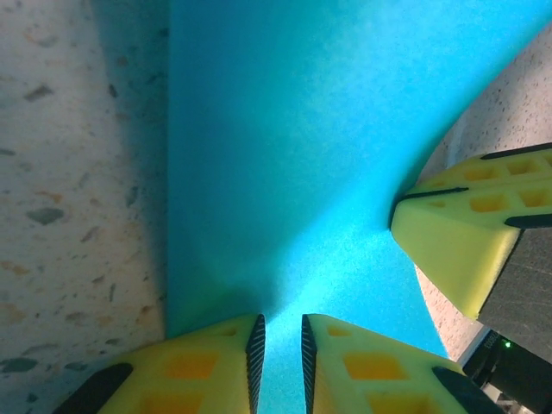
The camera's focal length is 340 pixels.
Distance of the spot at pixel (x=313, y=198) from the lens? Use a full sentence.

Seen from the camera, the spot at pixel (x=313, y=198) lies at a depth of 8.8 centimetres.

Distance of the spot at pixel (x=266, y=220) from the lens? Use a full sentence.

Seen from the camera, the spot at pixel (x=266, y=220) lies at a depth of 8.0 centimetres.

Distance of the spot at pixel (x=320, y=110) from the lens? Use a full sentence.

Seen from the camera, the spot at pixel (x=320, y=110) lies at a depth of 7.7 centimetres.

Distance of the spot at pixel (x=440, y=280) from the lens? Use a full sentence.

Seen from the camera, the spot at pixel (x=440, y=280) lies at a depth of 10.8 centimetres.

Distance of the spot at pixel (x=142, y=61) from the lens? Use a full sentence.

Seen from the camera, the spot at pixel (x=142, y=61) lies at a depth of 5.1 centimetres.

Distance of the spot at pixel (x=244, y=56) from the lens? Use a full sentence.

Seen from the camera, the spot at pixel (x=244, y=56) lies at a depth of 6.0 centimetres.

